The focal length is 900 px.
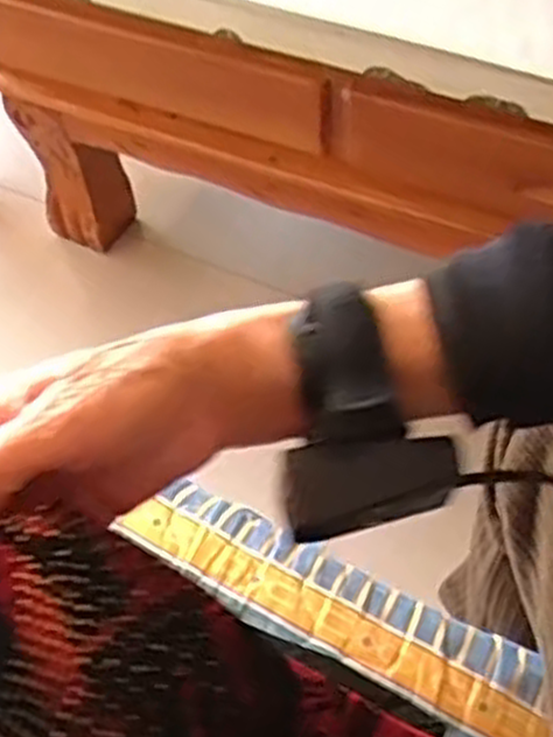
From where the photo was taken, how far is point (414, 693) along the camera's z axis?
0.464 m

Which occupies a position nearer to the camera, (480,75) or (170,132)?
(480,75)

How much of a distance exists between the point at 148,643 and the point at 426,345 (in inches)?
5.94

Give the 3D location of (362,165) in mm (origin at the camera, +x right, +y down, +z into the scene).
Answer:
(76, -183, 815)

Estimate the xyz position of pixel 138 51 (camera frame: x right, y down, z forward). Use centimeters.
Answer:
(-13.0, -29.6, 83.5)

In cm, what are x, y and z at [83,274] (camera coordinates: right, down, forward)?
(-26.1, -12.6, 119.9)

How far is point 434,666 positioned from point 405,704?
3.1 centimetres

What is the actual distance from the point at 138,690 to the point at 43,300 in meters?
0.966

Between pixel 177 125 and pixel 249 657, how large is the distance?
24.87 inches

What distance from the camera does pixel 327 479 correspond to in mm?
343

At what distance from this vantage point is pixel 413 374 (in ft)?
1.116

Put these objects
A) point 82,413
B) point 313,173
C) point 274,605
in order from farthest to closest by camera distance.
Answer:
point 313,173 → point 274,605 → point 82,413

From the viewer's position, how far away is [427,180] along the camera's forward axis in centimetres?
79.5

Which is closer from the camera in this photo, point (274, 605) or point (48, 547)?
point (48, 547)

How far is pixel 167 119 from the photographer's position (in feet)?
2.904

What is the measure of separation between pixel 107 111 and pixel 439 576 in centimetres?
56.0

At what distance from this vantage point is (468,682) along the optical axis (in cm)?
47.4

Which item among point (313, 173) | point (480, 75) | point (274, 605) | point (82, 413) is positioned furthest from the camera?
point (313, 173)

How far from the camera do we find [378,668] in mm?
474

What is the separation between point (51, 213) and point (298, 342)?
875mm

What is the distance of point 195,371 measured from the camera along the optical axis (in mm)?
335

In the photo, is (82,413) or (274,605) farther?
(274,605)

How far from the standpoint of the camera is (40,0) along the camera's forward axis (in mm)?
838
